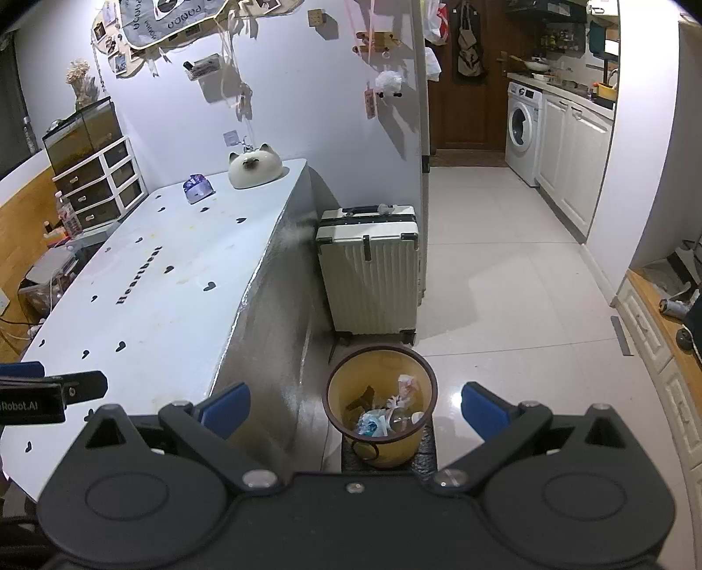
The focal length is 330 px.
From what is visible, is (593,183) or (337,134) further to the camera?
(593,183)

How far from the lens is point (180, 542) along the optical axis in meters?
0.035

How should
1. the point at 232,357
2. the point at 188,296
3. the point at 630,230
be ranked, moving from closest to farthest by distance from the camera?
the point at 232,357
the point at 188,296
the point at 630,230

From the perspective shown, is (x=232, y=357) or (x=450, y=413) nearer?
(x=232, y=357)

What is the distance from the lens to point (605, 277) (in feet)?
4.616

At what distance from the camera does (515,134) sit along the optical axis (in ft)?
7.551

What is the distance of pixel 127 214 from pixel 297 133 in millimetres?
750

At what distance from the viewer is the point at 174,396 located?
0.425 meters

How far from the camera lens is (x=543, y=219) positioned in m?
1.956

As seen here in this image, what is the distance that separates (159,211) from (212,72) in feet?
1.698

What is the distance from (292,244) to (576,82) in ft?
8.965

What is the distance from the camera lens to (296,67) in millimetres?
835

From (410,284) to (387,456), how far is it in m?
0.638

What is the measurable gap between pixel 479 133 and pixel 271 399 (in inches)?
123.18

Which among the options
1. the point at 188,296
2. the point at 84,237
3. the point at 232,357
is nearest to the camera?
the point at 232,357

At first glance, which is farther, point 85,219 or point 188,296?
point 85,219

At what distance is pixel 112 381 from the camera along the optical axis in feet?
1.485

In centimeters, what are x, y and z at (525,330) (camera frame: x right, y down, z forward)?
(76.3, 11.8, 134.9)

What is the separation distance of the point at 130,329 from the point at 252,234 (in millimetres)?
351

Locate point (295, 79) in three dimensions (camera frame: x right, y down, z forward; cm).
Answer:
(-20.4, -73.2, 86.6)

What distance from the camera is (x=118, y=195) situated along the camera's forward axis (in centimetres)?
96.0

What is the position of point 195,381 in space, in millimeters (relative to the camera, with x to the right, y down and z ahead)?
(-247, 117, 444)

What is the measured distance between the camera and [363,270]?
1.126 meters
